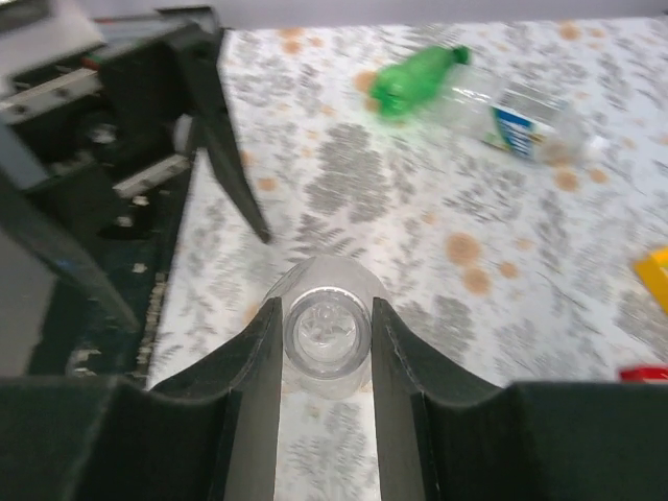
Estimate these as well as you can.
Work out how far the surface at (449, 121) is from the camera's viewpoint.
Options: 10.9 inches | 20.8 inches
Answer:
20.8 inches
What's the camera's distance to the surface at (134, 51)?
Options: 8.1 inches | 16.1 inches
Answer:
8.1 inches
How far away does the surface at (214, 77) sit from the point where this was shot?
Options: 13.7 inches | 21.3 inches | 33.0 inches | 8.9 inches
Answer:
8.9 inches
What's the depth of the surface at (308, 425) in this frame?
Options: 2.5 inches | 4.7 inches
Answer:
2.5 inches
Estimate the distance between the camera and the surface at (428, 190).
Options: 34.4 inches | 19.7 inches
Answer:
19.7 inches
